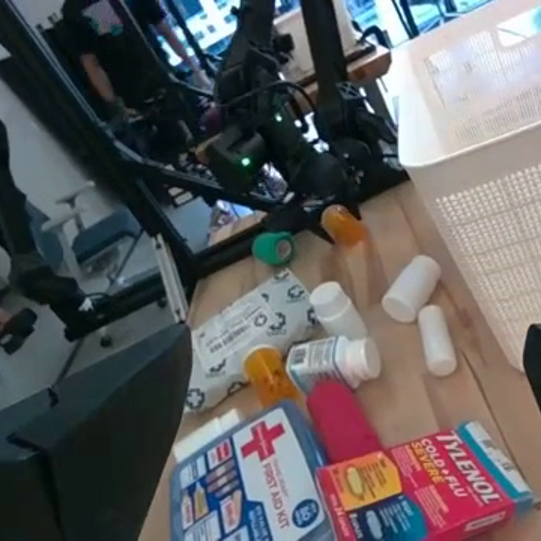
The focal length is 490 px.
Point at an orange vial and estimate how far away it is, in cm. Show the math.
Pixel: (343, 226)
Opposite edges: (325, 209), (358, 242)
Size in the image = sqrt((358 - 325)^2 + (242 - 209)^2) = 47 px
True size ≈ 6.7 cm
Distance = focal length * true size / size in the image = 490 * 6.7 / 47 = 69.9 cm
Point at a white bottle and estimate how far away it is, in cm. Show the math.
Pixel: (343, 359)
Opposite edges: (288, 369), (379, 358)
Size in the image = sqrt((379 - 288)^2 + (369 - 358)^2) = 92 px
True size ≈ 8.8 cm
Distance = focal length * true size / size in the image = 490 * 8.8 / 92 = 46.9 cm
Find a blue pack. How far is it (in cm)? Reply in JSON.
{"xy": [245, 498], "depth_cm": 36.1}
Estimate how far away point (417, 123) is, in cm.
41.3
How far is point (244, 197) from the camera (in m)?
0.78
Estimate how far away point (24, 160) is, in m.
3.42
